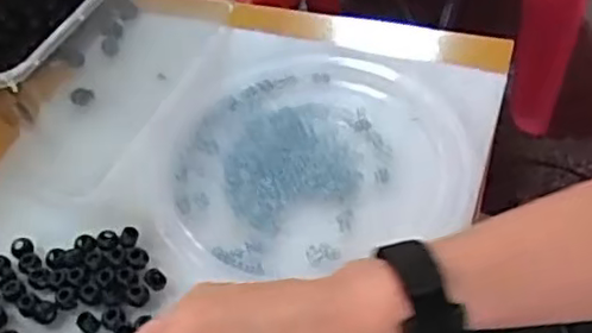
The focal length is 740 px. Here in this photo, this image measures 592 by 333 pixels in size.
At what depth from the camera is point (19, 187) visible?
62.4 cm

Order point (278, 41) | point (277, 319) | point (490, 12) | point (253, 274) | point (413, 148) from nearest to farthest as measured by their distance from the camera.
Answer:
1. point (277, 319)
2. point (253, 274)
3. point (413, 148)
4. point (278, 41)
5. point (490, 12)

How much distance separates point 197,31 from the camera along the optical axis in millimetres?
731

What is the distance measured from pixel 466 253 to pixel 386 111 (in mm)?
252

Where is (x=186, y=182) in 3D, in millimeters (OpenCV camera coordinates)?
(-90, 13, 610)

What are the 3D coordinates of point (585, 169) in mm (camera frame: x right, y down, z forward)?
(539, 6, 1363)

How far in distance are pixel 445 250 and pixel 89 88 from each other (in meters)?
0.414

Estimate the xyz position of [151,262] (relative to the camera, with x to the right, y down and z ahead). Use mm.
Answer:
(-109, 72, 561)

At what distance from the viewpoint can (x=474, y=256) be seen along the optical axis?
15.84 inches

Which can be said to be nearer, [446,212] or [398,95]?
[446,212]

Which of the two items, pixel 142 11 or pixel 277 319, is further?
pixel 142 11

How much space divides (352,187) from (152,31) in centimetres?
28.5

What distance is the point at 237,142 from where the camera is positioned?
24.53 inches

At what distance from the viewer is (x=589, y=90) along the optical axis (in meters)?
1.411

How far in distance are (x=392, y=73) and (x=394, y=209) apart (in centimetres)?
14.9

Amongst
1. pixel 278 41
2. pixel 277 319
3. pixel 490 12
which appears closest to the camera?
pixel 277 319

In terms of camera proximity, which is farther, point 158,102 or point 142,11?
point 142,11

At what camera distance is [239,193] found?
23.27 inches

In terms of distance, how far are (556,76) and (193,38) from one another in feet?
2.273

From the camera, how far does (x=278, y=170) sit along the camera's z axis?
23.59 inches

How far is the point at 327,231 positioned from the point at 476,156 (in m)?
0.144

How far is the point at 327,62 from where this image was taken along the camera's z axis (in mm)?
670

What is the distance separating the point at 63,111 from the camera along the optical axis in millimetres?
679
